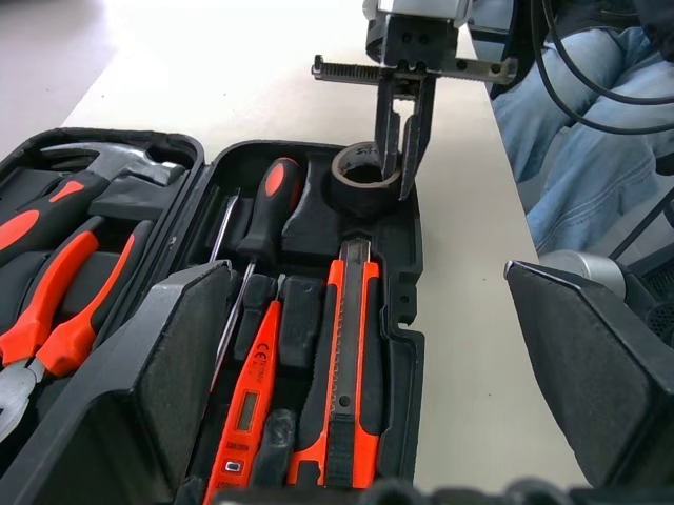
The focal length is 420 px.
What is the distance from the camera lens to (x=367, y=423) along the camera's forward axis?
0.604ft

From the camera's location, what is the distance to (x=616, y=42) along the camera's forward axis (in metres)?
0.86

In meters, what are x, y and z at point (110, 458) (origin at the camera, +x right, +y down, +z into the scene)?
(-0.032, 0.028, 0.058)

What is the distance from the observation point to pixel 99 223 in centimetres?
25.5

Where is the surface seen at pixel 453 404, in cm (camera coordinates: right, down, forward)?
(5.9, 7.5, 20.9)

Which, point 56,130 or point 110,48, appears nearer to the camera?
point 56,130

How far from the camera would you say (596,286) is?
7.6 cm

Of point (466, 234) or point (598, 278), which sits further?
point (598, 278)

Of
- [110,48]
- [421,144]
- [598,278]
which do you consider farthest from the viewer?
[110,48]

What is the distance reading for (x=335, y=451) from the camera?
0.18 meters

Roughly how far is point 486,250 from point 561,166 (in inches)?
27.72

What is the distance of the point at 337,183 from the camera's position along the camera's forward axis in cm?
25.7

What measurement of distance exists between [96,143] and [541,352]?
321 mm

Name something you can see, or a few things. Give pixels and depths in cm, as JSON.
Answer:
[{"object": "small dark tape roll", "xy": [365, 179], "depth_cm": 27.6}]

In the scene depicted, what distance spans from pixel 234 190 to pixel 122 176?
7.6cm

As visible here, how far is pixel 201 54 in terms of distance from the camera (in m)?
0.43

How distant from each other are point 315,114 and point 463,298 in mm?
209

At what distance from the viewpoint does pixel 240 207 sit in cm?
26.8
